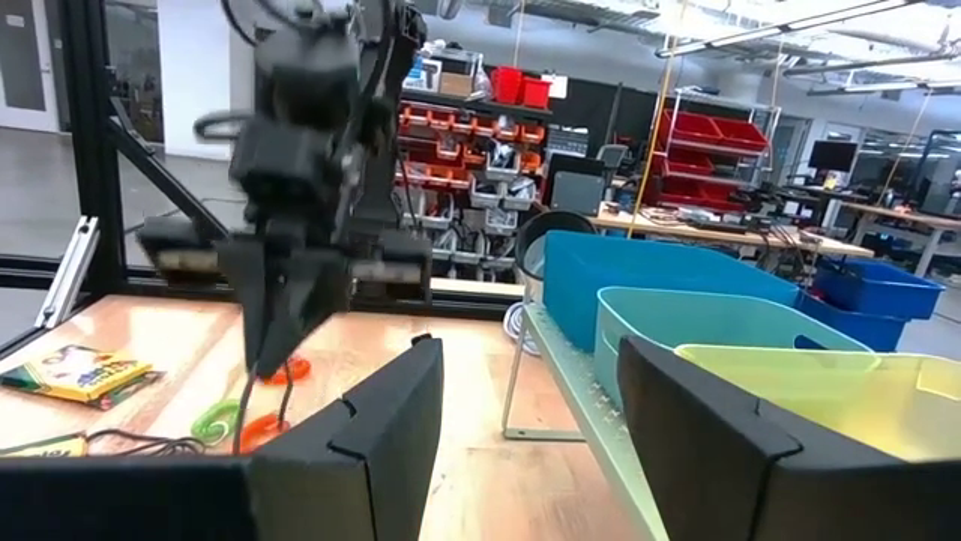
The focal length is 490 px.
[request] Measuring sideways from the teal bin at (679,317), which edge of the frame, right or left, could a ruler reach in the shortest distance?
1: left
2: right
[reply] 2
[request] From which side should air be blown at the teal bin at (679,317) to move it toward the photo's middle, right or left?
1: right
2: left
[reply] 1
